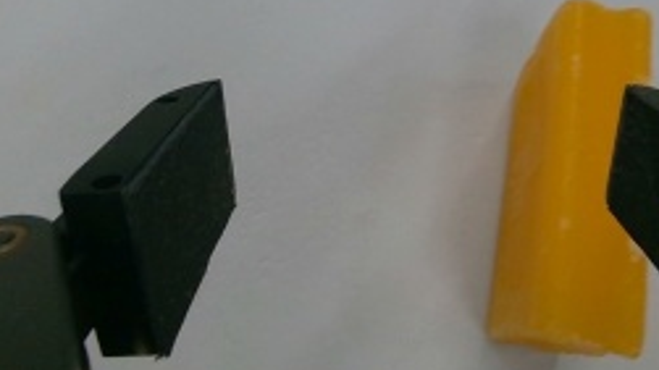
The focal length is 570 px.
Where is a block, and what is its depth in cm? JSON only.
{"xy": [578, 187], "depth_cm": 16.1}
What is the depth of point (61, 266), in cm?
6.7
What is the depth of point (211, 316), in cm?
20.4
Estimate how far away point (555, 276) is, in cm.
15.1
